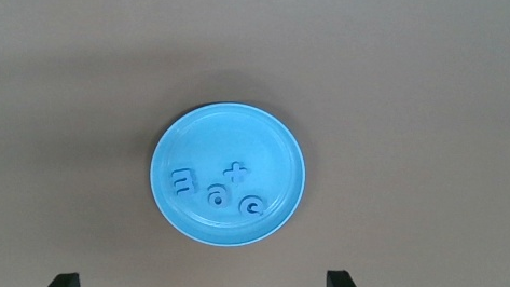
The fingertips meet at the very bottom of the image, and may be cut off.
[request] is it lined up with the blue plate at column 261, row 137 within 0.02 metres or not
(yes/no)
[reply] no
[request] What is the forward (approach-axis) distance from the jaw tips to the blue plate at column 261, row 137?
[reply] 37.6 centimetres
